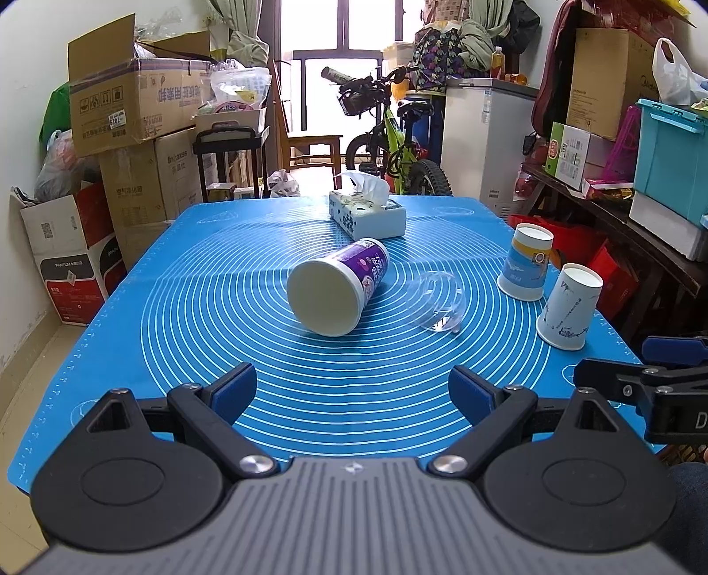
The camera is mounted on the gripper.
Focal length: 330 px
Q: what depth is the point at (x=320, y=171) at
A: Approx. 246 centimeters.
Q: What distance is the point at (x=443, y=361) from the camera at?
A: Approx. 30 centimeters.
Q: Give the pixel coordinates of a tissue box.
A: (x=367, y=212)
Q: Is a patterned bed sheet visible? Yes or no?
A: No.
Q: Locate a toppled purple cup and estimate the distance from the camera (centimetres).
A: (x=339, y=288), 30 centimeters
